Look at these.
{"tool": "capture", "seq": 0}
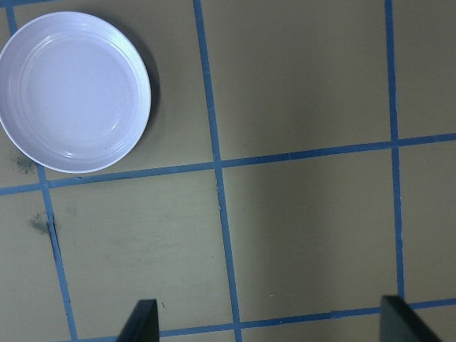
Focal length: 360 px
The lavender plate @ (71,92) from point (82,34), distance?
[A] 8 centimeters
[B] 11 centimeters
A
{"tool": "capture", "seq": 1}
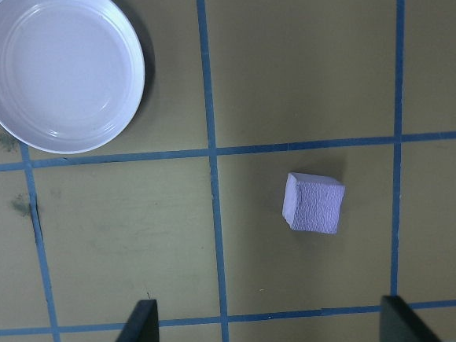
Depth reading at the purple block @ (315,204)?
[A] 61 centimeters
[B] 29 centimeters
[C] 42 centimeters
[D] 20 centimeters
C
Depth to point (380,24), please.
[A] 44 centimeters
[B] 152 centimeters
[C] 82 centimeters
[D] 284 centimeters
A
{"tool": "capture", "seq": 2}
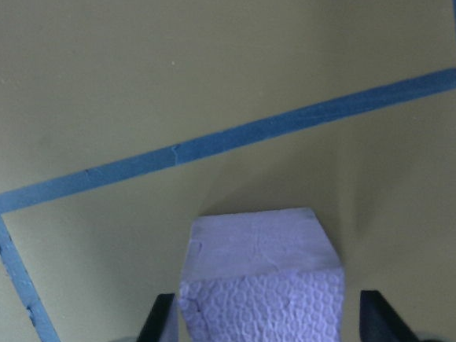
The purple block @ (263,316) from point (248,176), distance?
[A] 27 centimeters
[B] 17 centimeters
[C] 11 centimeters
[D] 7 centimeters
D
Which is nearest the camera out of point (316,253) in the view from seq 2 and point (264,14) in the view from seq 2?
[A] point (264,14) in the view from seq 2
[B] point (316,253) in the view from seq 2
B
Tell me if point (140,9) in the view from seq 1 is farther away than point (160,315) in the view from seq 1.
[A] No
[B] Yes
A
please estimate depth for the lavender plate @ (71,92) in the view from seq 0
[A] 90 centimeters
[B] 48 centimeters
B
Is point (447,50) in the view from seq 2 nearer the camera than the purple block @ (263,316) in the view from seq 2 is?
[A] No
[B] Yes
A
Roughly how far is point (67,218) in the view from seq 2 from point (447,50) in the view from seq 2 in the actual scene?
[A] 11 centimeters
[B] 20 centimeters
B
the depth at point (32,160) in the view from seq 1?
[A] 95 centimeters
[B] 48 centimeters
B
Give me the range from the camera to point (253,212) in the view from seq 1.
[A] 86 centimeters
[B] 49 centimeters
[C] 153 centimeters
B
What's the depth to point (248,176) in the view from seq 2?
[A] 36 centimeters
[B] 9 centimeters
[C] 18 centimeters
C
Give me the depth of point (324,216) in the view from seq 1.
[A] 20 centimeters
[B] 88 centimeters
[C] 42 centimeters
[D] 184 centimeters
C
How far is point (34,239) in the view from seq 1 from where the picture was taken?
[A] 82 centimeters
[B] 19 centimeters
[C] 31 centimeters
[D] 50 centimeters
D
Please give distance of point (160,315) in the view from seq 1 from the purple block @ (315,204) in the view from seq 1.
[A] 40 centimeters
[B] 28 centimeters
B
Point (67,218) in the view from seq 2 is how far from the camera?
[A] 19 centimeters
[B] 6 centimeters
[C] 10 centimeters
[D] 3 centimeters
A
